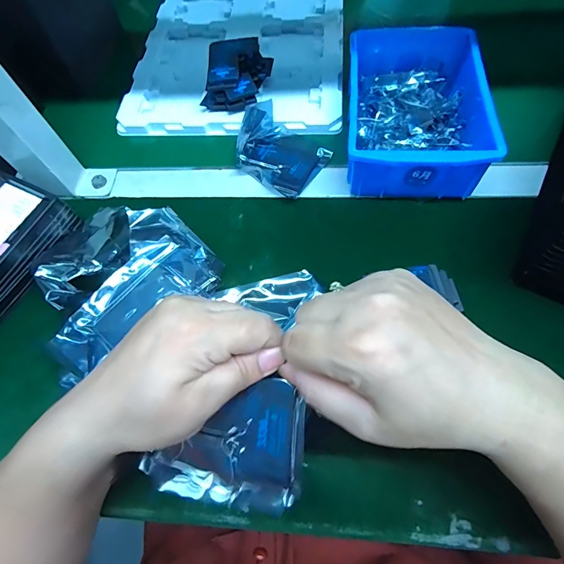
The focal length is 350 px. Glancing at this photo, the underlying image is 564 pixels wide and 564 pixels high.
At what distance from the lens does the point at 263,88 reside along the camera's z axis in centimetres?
46.6

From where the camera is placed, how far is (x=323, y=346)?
0.496ft

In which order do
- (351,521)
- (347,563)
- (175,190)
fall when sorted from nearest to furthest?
(351,521)
(347,563)
(175,190)

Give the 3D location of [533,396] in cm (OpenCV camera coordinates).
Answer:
(10.8, 4.9, 15.1)

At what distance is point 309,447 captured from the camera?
0.268 metres

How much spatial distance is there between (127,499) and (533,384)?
27.1cm

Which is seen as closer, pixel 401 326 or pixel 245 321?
pixel 401 326

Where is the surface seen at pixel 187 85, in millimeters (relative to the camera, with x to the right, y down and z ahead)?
(-131, -272, 489)

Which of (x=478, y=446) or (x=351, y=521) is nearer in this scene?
(x=478, y=446)

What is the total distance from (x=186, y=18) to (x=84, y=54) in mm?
170

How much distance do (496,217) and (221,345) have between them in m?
0.315

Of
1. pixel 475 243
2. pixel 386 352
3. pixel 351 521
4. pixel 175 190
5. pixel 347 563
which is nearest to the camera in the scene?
pixel 386 352

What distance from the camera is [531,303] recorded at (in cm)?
30.6

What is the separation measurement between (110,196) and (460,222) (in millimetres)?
376

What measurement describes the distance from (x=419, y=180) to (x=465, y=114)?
0.088m

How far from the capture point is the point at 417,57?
0.408 meters

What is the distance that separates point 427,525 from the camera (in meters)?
0.243

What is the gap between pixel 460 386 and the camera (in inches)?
5.65

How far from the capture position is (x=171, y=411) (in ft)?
0.525

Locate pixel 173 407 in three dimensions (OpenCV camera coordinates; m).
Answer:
(-0.049, 0.057, 0.160)

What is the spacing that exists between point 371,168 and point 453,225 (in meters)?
0.099

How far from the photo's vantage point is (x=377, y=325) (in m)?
0.143

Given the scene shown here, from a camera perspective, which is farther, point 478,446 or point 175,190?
point 175,190
